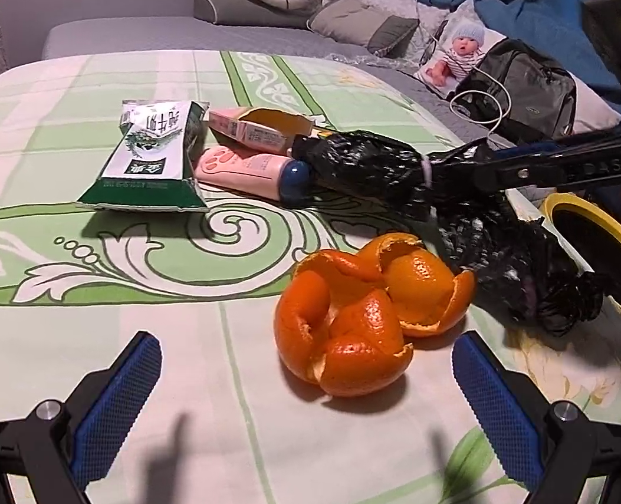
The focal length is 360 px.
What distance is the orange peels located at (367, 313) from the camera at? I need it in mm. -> 161mm.
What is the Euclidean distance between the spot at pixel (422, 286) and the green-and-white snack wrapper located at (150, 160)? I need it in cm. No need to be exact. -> 19cm.
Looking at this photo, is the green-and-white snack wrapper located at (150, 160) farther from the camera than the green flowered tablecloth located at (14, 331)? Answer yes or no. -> Yes.
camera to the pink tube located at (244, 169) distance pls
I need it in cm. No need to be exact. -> 26cm.
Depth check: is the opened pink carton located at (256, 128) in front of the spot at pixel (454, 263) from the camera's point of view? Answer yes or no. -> No.
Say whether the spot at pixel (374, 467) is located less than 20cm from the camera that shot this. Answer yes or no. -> Yes.
